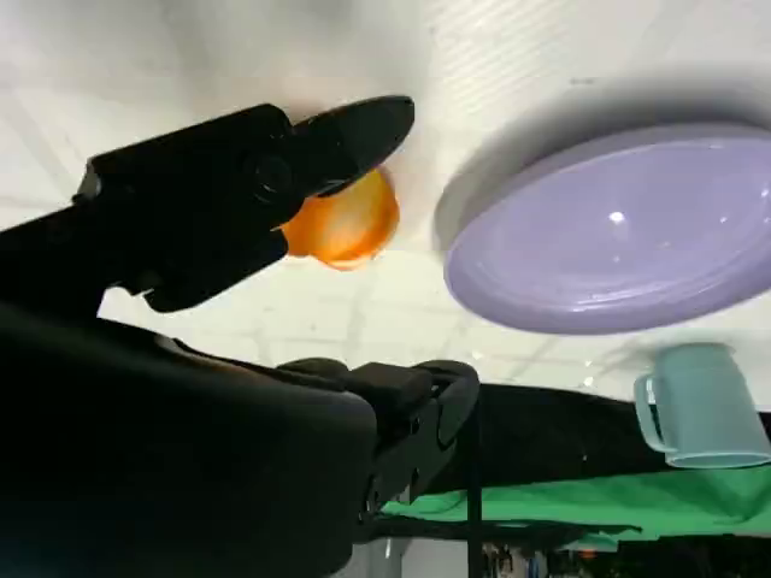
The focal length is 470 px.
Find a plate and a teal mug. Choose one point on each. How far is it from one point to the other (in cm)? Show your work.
Plate: at (614, 235), depth ≈ 27.4 cm
Teal mug: at (699, 403), depth ≈ 38.8 cm
Gap across the image ≈ 17.9 cm
Depth gap = 38.8 - 27.4 = 11.4 cm
Straight-line distance = √(gap across the image² + depth gap²) = √(17.9² + 11.4²) = 21.2 cm
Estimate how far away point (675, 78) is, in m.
0.184
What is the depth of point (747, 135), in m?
0.170
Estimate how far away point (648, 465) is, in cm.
88.8
